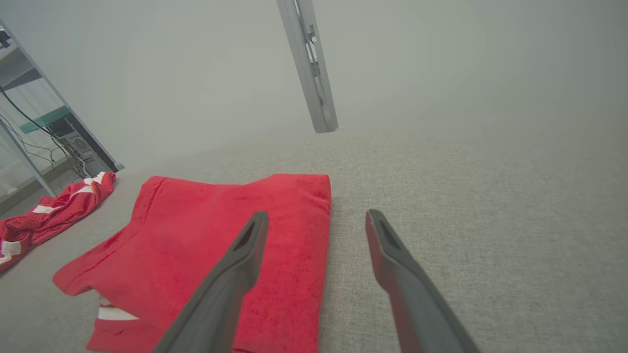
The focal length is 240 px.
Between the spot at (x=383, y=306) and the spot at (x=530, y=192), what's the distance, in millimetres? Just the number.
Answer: 156
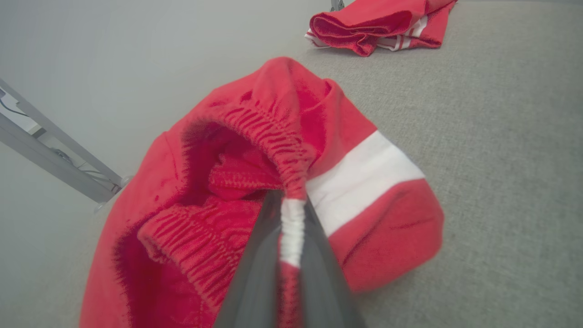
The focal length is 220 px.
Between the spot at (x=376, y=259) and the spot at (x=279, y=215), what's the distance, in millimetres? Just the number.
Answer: 46
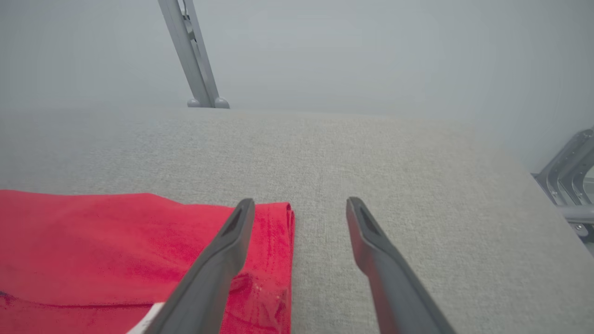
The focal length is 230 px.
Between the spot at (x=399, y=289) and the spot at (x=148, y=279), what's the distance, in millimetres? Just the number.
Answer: 152
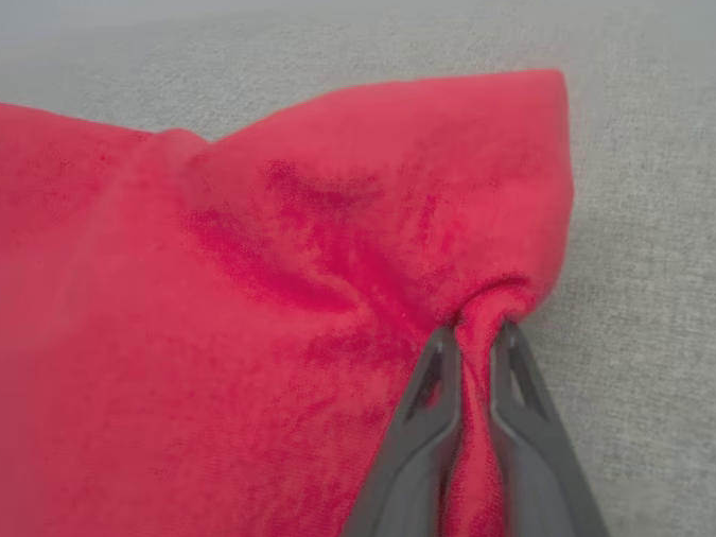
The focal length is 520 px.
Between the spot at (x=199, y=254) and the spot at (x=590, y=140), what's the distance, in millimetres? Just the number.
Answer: 124
